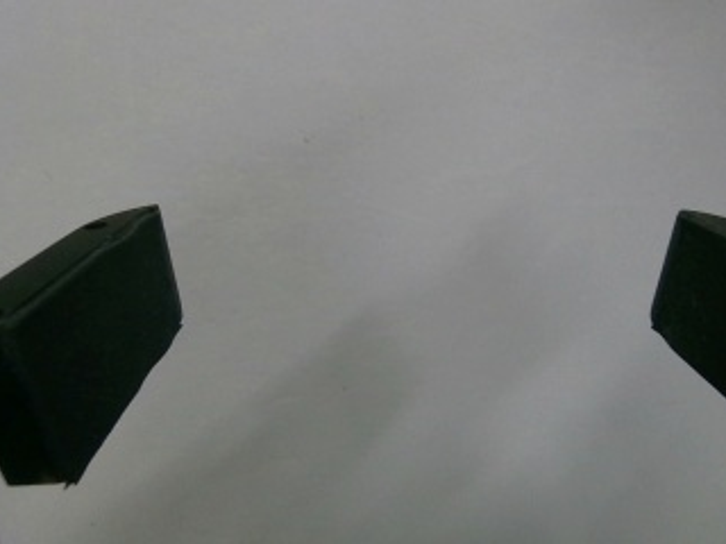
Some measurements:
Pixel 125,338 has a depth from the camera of 3 in.
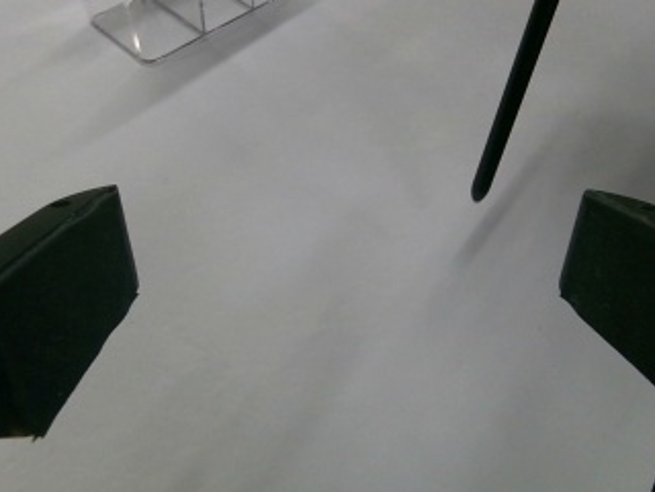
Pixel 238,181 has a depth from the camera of 9 in.
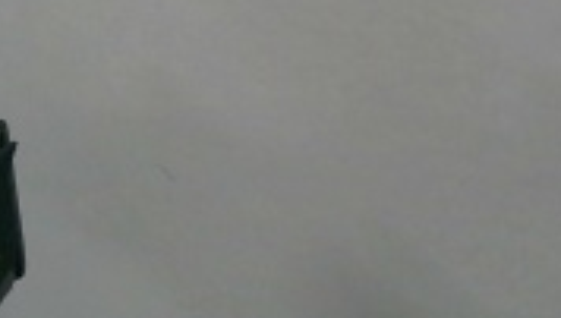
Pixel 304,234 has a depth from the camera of 7 in.
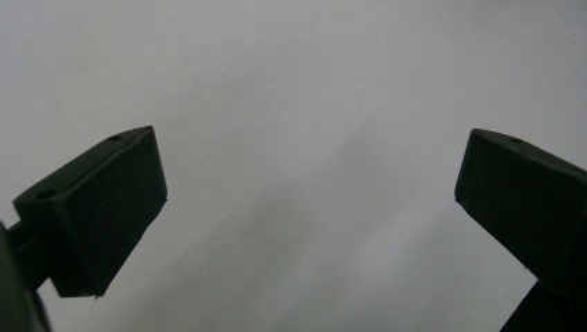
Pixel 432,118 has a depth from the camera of 7 in.
